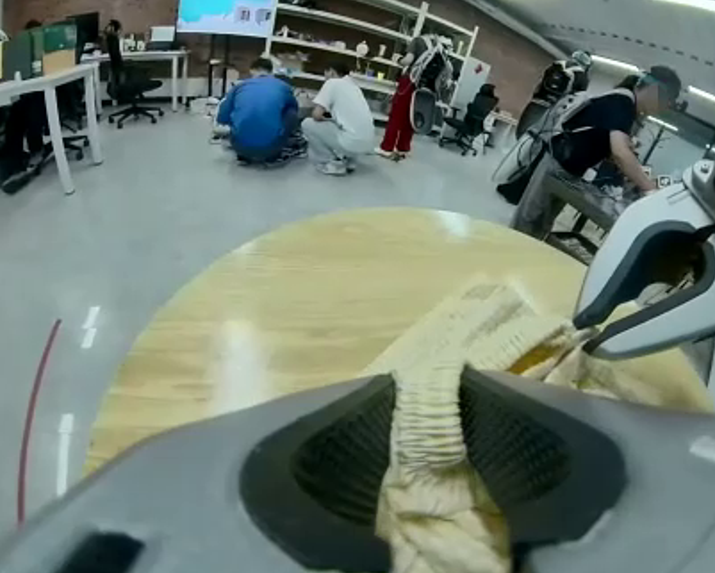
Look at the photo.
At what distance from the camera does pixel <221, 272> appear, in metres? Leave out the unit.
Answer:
0.24
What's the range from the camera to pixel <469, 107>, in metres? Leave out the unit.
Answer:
3.46
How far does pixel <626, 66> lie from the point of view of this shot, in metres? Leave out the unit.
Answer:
2.15
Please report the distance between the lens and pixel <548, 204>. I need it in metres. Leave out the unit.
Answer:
1.18
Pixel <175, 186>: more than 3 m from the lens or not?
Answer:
no
